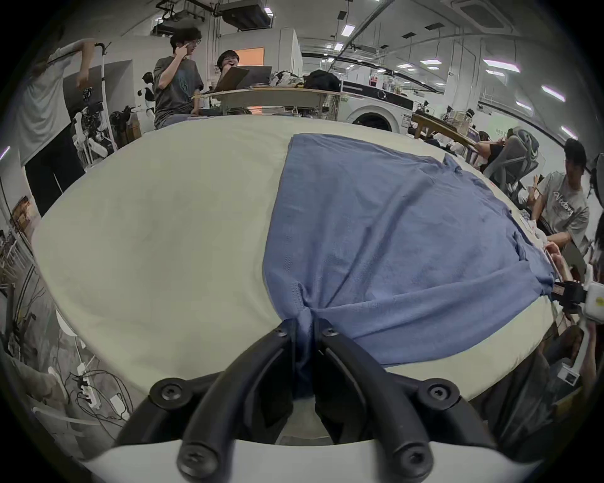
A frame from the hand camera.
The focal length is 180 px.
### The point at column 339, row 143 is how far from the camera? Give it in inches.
The distance from the camera to the point at column 339, row 143 is 13.0 inches.

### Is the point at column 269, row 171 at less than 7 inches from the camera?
no

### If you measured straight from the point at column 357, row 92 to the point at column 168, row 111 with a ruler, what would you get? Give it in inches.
The point at column 357, row 92 and the point at column 168, row 111 are 55.8 inches apart.

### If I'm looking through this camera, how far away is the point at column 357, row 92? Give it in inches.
In this image, the depth of the point at column 357, row 92 is roughly 36.7 inches.

